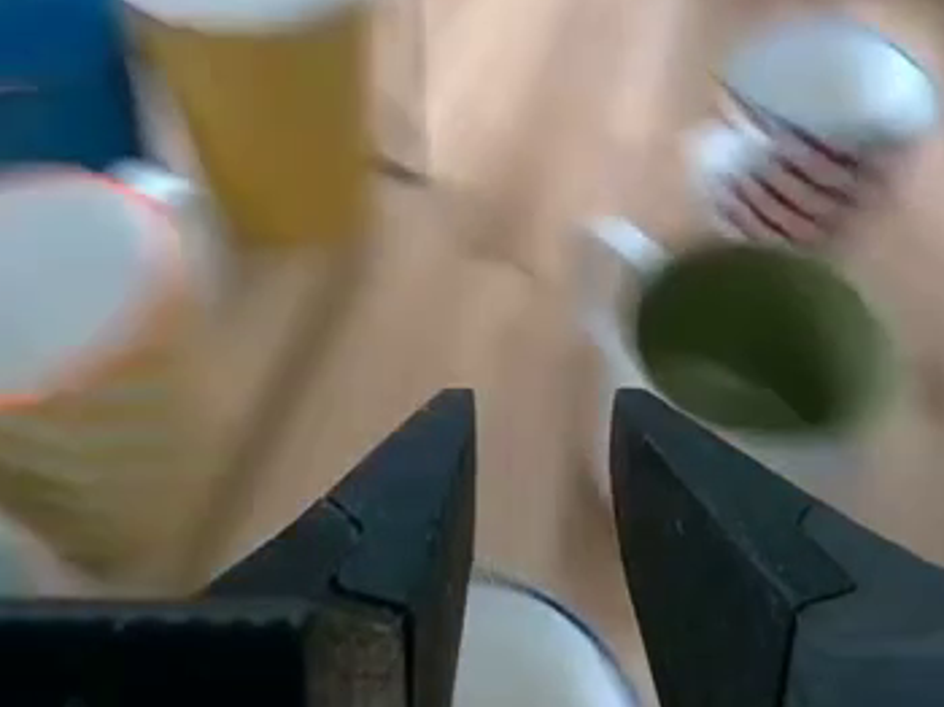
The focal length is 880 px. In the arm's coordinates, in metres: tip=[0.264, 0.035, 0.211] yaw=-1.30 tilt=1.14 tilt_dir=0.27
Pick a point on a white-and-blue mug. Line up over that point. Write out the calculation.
White-and-blue mug: pixel (535, 675)
Where the gripper would land: below the image
Gap right in the image: about 0.002 m
Gap up in the image: about 0.017 m
Image right, in the arm's axes = (cos(yaw), sin(yaw)) = (cos(-1.30), sin(-1.30)) = (0.267, -0.964)
Image up, in the arm's axes = (-sin(yaw), cos(yaw)) = (0.964, 0.267)
Move = gap right * image right + gap up * image up = 0.002 * (0.267, -0.964) + 0.017 * (0.964, 0.267) = (0.017, 0.003) m
Goal = tip + move = (0.264, 0.035) + (0.017, 0.003) = (0.281, 0.038) m
Length of the move = sqrt(0.017^2 + 0.003^2) = 0.017 m
Lined up to begin with (within 0.02 m)? 0.017 < 0.02, so yes
